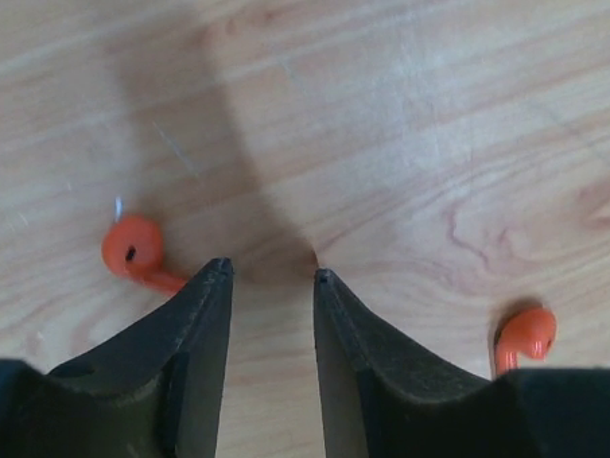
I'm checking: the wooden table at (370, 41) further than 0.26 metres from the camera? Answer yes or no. no
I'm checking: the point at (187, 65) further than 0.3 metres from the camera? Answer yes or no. no
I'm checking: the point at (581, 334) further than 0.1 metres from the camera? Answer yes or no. yes
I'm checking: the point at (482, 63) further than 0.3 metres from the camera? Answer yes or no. no
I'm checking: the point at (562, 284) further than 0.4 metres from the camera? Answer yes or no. no
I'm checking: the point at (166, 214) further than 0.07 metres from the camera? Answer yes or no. yes
